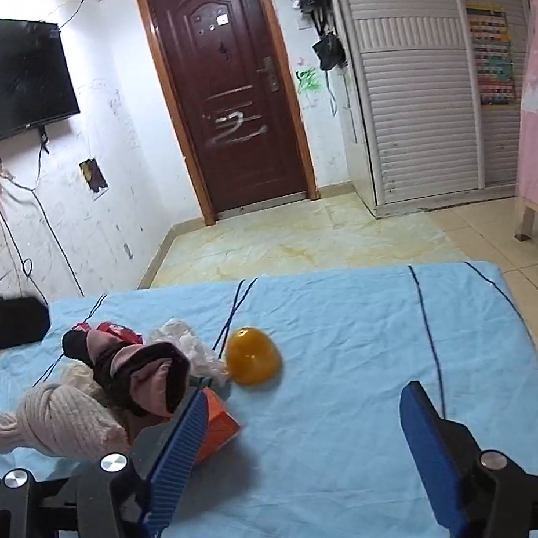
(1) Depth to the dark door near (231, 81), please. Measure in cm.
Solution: Somewhere near 211.6 cm.
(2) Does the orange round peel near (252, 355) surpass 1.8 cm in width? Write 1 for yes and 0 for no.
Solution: 1
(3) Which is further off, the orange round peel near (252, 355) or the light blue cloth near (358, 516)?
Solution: The orange round peel is further away.
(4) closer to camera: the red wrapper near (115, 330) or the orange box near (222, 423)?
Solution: The orange box is nearer.
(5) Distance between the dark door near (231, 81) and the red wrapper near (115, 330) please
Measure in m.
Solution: That's roughly 2.478 m.
